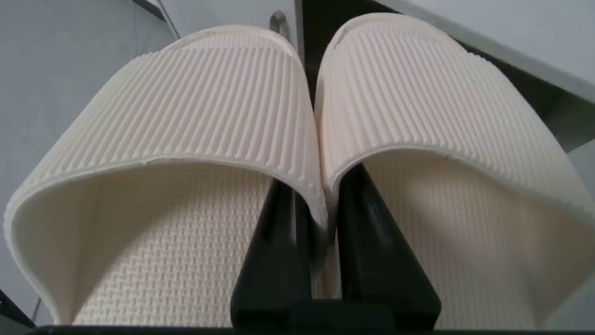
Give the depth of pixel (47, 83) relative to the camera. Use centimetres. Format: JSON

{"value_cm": 137.1}

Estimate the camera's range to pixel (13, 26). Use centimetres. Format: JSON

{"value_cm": 150.7}

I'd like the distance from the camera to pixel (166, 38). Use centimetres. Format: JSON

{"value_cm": 126.7}

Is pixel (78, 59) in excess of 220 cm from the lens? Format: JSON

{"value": false}

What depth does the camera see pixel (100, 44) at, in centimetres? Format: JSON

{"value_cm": 142.6}

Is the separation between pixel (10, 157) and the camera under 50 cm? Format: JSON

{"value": false}

